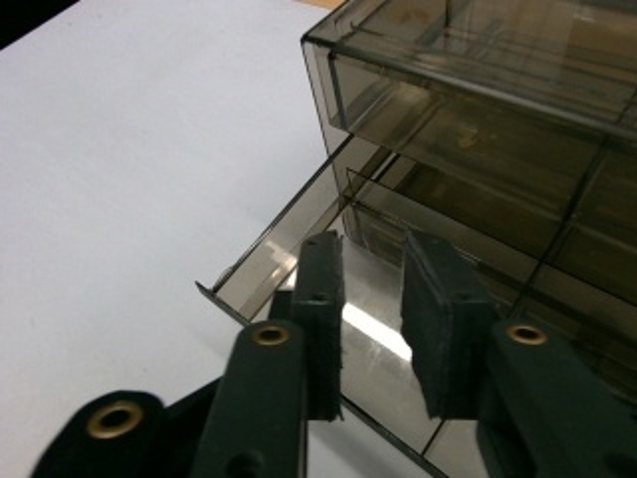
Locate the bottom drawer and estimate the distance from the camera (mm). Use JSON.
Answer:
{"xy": [283, 247], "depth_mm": 149}

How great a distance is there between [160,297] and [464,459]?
0.490 feet

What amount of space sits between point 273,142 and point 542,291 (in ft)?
0.572

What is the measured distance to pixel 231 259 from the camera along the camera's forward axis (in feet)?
0.705

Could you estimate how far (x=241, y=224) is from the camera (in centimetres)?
22.7

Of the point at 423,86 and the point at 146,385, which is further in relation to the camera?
the point at 146,385

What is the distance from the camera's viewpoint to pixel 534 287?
5.36 inches

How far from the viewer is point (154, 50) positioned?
34.7 cm

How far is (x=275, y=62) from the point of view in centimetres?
30.6

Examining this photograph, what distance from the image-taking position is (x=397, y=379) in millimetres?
167

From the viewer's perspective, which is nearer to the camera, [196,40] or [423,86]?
[423,86]

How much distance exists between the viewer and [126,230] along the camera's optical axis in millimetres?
241

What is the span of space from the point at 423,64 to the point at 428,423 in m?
0.121

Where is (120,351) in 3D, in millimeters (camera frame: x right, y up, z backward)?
(-90, -51, -198)

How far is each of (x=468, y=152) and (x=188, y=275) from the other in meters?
0.151

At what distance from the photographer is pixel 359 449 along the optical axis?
15.6cm

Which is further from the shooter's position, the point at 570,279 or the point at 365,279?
the point at 365,279

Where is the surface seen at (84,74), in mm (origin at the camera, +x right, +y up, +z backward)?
(-184, 130, -346)
